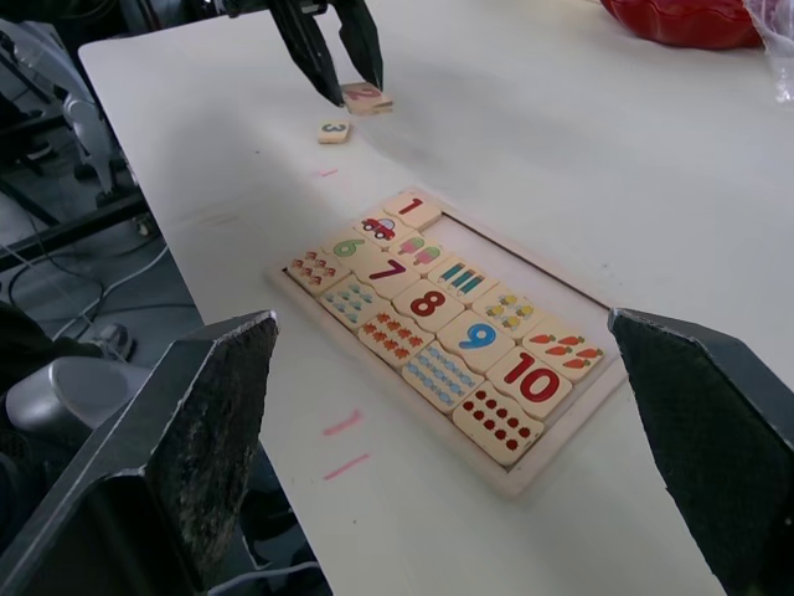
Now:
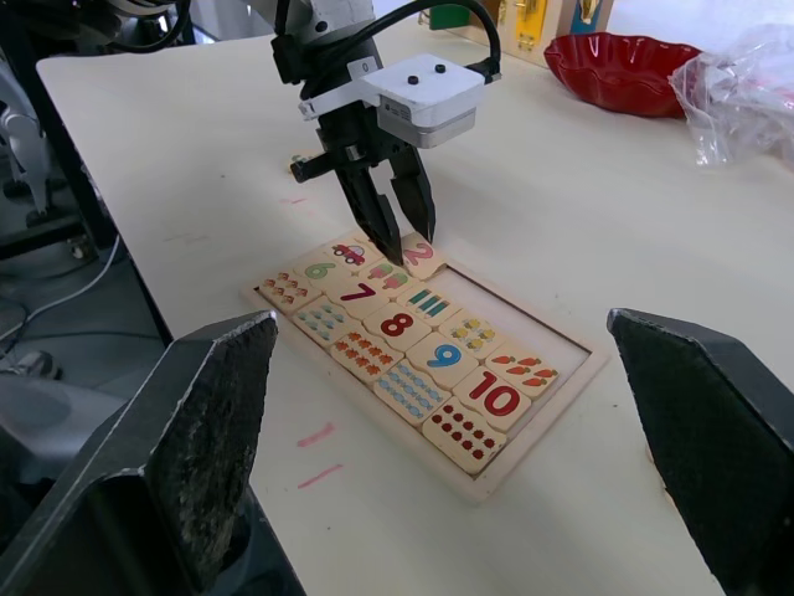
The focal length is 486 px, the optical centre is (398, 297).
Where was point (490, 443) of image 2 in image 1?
[526, 433]
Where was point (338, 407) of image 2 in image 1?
[365, 394]
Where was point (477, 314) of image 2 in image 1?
[514, 289]
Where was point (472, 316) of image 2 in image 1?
[508, 291]
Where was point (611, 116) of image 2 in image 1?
[673, 52]
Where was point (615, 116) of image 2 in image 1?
[679, 51]
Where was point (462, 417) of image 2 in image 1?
[495, 404]
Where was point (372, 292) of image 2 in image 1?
[402, 269]
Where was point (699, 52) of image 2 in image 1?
out of view
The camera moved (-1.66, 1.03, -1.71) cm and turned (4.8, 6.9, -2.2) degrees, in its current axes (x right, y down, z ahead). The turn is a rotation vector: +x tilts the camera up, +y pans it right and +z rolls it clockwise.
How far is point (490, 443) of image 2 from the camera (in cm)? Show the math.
Same point in image 1: (526, 433)
Lens distortion: small
Without the rotation = (526, 433) rotated by (-4.8, -6.9, 2.2) degrees = (462, 478)
Disparity in y = 478 − 443 = 35 px
Pixels from centre = 478 − 297 = 181 px
Depth = (focal length × move down − pixels from centre × move ahead) / disparity = (486 × 1.03 − 181 × (-1.71)) / 35 = (500.58 − (-309.51)) / 35 = 810.09 / 35 = 23.1 cm
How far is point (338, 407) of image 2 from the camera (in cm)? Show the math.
Same point in image 1: (365, 394)
Lens distortion: small
Without the rotation = (365, 394) rotated by (-4.8, -6.9, 2.2) degrees = (299, 437)
Disparity in x = 299 − 338 = -39 px
Pixels from centre = 299 − 398 = -99 px
Depth = (focal length × move right − pixels from centre × move ahead) / disparity = (486 × (-1.66) − (-99) × (-1.71)) / (-39) = (-806.76 − 169.29) / (-39) = -976.05 / (-39) = 25.0 cm
